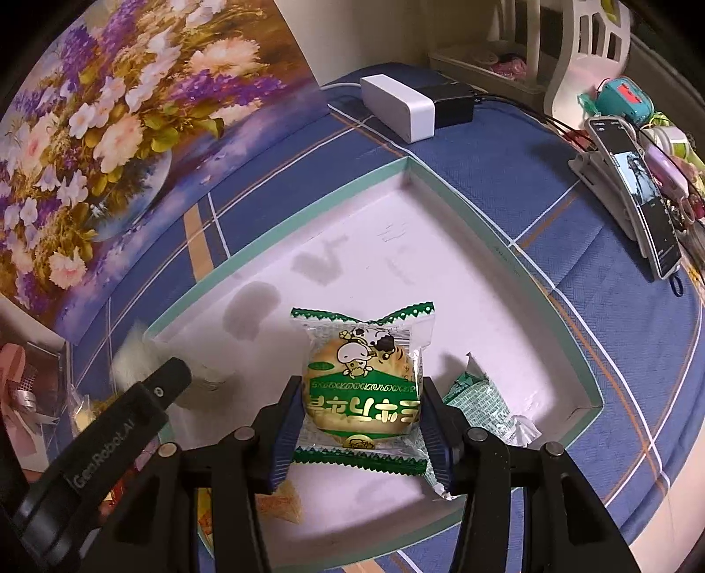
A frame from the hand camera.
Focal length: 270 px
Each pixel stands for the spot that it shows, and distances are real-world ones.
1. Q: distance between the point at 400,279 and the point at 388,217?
The estimated distance from the point at 388,217 to the point at 400,279 is 5.7 cm.
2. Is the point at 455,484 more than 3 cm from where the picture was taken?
Yes
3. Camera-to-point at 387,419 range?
The point at 387,419 lies at roughly 9.7 cm from the camera.
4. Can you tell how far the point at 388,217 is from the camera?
Along the camera's viewing axis, the point at 388,217 is 21.0 cm out.
